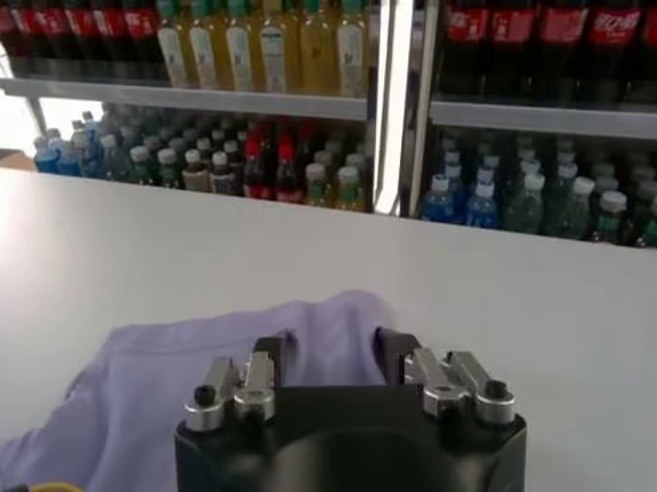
**Question:** Depth check: is point (x=592, y=310) in front of point (x=423, y=47) from the camera's point of view?
**Answer:** Yes

**Question:** is point (x=566, y=469) closer than 10 centimetres to the camera
**Answer:** No

**Question:** Estimate the distance from the camera to point (x=161, y=206).
**Answer:** 52.5 centimetres

**Question:** Give the depth of point (x=423, y=66) relative to the camera.
**Answer:** 70.2 centimetres

**Question:** What margin of depth does point (x=276, y=296) have over point (x=642, y=392)?
**Answer:** 9.2 centimetres

